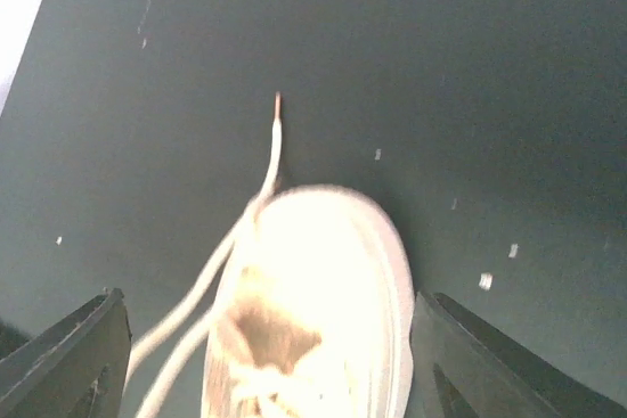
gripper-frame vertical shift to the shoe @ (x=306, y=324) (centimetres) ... 7.7 down
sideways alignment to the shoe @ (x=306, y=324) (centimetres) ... 1.7 right
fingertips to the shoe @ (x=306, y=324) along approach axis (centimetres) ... 7.2
